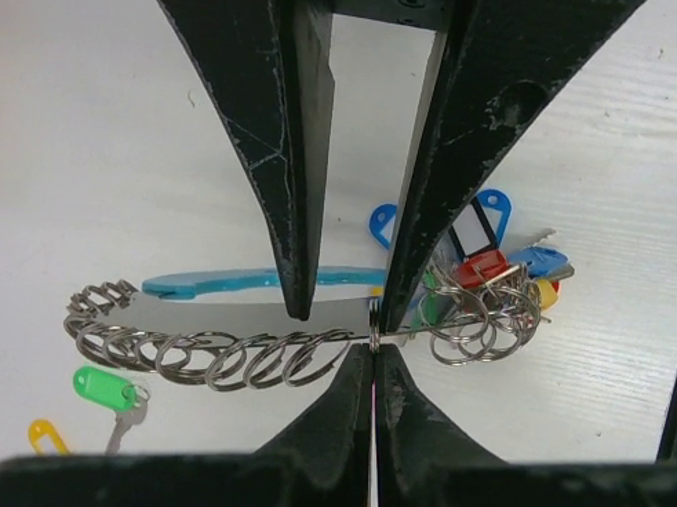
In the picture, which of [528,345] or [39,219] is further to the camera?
[39,219]

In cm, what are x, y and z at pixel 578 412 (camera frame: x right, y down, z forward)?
(13.7, 9.1, 29.2)

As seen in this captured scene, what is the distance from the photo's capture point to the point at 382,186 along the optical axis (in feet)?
1.025

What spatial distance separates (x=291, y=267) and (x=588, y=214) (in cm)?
21.8

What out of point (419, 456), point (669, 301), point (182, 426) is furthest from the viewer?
point (182, 426)

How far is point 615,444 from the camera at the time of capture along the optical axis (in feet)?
0.945

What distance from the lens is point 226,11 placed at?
0.250 ft

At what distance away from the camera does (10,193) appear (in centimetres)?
37.9

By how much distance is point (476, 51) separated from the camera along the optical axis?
74mm

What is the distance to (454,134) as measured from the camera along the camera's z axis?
89 mm

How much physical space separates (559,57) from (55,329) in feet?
1.270

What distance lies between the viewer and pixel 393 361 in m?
0.121

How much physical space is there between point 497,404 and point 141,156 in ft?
0.874

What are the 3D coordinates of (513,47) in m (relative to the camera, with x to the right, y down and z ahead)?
(0.024, -0.028, 0.072)

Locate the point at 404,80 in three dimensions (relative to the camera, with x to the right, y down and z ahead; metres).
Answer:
(0.038, -0.097, 0.305)

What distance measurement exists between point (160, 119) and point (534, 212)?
0.762 feet

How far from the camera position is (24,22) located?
365mm

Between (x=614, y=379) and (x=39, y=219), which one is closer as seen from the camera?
(x=614, y=379)

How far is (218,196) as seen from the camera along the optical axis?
0.340 m

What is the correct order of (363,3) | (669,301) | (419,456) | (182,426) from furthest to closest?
(182,426) → (669,301) → (363,3) → (419,456)

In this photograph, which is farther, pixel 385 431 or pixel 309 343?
pixel 309 343

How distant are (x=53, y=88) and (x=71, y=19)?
44mm

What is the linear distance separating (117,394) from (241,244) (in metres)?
0.135
